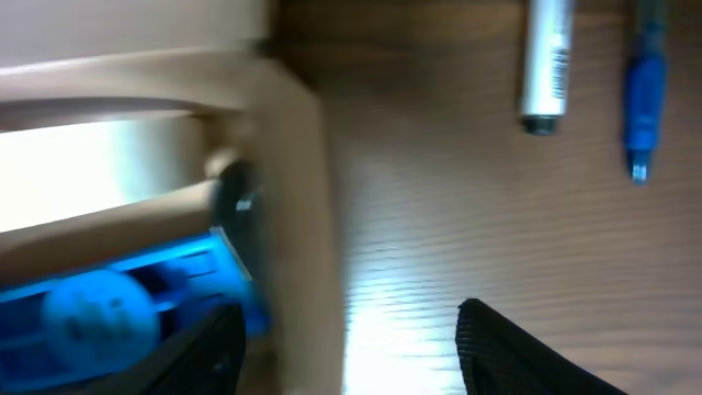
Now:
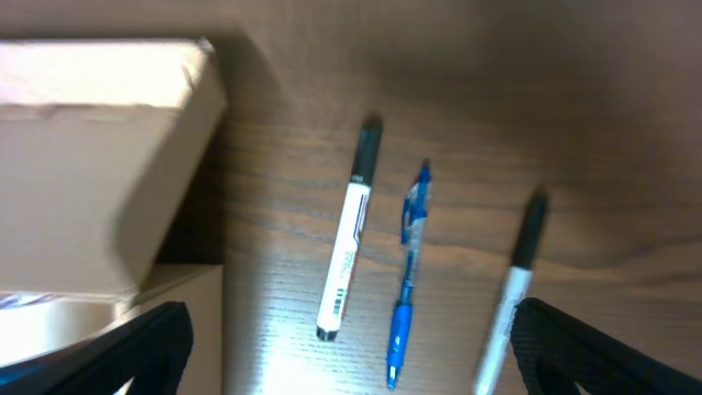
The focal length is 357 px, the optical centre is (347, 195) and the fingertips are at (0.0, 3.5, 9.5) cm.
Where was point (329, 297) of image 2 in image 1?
[541, 67]
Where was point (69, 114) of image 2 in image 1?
out of view
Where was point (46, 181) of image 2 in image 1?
out of view
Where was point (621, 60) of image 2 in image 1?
out of view
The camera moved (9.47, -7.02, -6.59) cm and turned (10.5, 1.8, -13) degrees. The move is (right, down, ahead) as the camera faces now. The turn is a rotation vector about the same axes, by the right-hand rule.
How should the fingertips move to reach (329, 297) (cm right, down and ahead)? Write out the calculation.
Match in image 1: (541, 67)
Lens distortion: small
Without the rotation = (541, 67) rotated by (-10.5, -1.8, 13) degrees = (536, 180)
Disparity in x = 536 - 329 = 207 px
Pixels from centre = 536 - 347 = 189 px
Depth = (focal length · move right - pixels from centre · move ahead) / disparity = (357 · 9.47 - 189 · (-6.59)) / 207 = (3380.79 - (-1245.51)) / 207 = 4626.3 / 207 = 22.3 cm
Right of the camera = (x - centre x) · depth / focal length = (329 - 347) · 22.3 / 357 = -1.1 cm
Down from the camera = (y - centre y) · depth / focal length = (297 - 195) · 22.3 / 357 = 6.4 cm
From the fingertips = (right, down, depth) - fingertips = (-1.1, 6.4, 22.3) - (0.0, 3.5, 9.5) = (-1.1, 2.9, 12.8) cm
Between the fingers? no
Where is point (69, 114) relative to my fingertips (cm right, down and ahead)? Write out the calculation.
Match in image 1: out of view, so can't triangulate
Depth ≈ 22.5 cm
Right of the camera ≈ -17.8 cm
Down from the camera ≈ -5.2 cm
From the fingertips = (right, down, depth) - fingertips = (-17.8, -5.2, 22.5) - (0.0, 3.5, 9.5) = (-17.8, -8.7, 13.0) cm
Between the fingers? no
